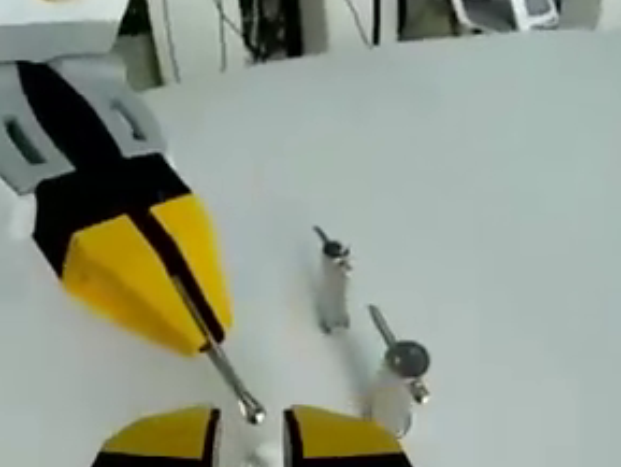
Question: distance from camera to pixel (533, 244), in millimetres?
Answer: Around 313 mm.

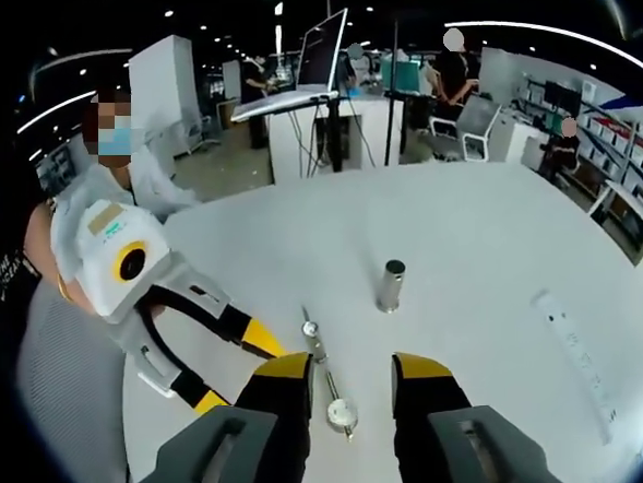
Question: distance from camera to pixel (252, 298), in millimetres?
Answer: Around 272 mm.

